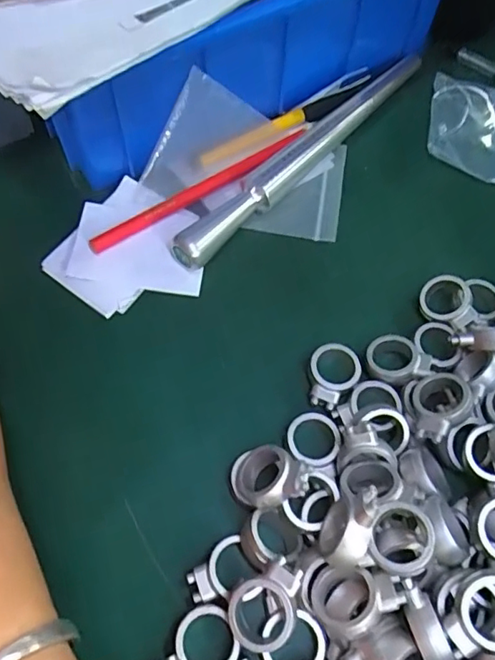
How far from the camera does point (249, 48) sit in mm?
290

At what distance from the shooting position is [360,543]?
0.198m

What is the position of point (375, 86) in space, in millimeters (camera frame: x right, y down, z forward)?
(86, -162, 351)

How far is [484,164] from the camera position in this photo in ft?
1.108

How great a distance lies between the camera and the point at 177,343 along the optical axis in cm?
28.3

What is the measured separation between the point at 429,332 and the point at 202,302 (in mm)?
123

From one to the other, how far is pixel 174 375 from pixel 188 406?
0.020 meters

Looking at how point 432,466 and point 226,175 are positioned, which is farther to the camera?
point 226,175

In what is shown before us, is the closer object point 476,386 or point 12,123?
point 476,386

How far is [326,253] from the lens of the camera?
0.314 meters

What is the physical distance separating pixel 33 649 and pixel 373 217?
283mm

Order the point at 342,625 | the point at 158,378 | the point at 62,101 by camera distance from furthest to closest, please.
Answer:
the point at 158,378 → the point at 62,101 → the point at 342,625

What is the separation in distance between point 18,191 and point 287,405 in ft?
0.692

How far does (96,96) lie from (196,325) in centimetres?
12.4

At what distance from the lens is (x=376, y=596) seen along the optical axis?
0.197m

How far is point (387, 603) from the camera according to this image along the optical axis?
0.642 ft

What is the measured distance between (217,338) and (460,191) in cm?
19.5

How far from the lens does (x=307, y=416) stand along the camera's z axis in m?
0.253

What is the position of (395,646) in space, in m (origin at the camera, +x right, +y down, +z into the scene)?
(0.054, 0.115, 0.192)

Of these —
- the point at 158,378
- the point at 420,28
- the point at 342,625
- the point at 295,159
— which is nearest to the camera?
the point at 342,625

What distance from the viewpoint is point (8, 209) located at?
31.3 centimetres

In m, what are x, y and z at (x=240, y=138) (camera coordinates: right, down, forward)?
(-0.004, -0.121, 0.334)

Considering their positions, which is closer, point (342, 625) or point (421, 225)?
point (342, 625)
